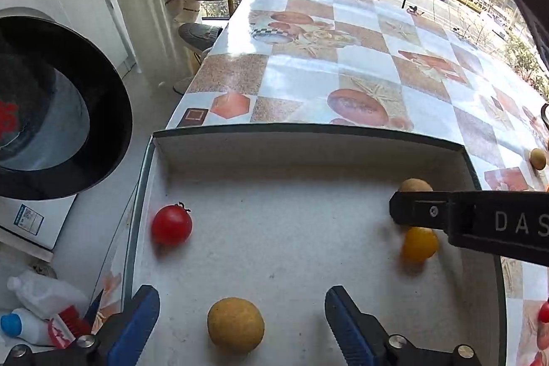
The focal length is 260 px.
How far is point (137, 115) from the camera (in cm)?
94.0
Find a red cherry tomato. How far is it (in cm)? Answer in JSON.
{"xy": [172, 223], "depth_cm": 13.3}
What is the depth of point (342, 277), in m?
0.13
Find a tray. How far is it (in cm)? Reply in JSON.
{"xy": [289, 204], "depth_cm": 15.0}
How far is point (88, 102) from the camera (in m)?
0.35
